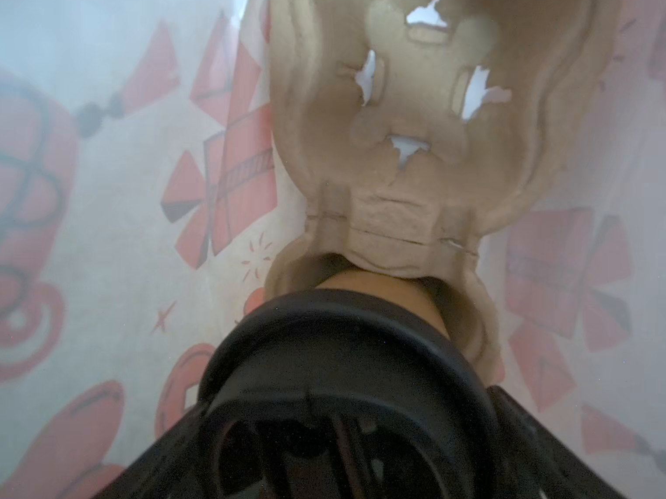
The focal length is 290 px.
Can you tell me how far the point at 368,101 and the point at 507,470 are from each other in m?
0.121

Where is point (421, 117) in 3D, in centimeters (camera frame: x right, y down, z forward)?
(3.5, -4.9, 11.3)

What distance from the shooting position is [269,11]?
0.126m

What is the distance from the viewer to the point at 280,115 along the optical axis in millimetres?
125

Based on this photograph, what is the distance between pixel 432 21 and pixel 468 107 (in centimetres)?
3.2

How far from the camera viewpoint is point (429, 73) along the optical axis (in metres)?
0.108

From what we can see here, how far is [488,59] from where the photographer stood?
0.104 metres

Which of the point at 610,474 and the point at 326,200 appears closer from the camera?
the point at 326,200

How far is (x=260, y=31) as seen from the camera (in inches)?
5.07

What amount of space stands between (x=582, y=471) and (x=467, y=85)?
113mm

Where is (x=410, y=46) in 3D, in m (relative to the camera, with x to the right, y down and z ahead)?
(0.029, -0.071, 0.106)

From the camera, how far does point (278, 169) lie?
0.493 feet

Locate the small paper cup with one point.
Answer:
(376, 288)

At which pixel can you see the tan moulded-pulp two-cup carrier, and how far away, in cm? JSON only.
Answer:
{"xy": [398, 214], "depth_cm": 10.6}

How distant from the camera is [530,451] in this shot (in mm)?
71

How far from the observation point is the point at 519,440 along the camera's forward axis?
0.244ft

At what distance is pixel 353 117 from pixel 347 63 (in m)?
0.018

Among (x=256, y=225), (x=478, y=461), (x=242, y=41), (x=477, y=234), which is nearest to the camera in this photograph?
(x=478, y=461)

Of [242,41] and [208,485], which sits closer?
[208,485]
